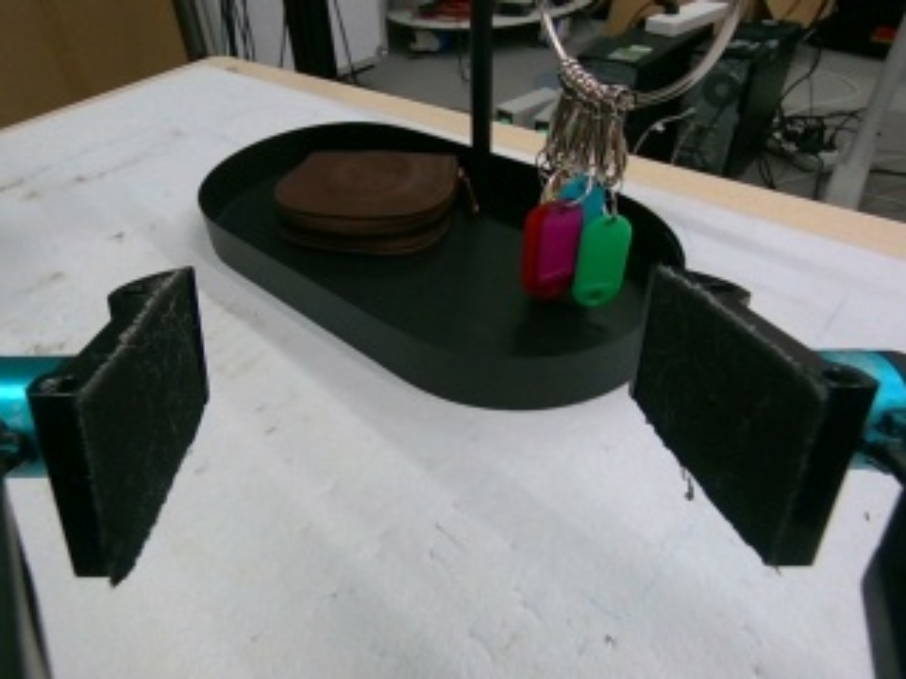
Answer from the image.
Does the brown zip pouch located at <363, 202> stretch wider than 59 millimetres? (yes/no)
yes
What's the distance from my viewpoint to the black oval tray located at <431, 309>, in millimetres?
Approximately 311 millimetres.
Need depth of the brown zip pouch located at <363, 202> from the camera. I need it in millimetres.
That's 348 millimetres.
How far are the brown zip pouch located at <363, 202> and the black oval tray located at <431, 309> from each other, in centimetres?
Close to 8 centimetres.
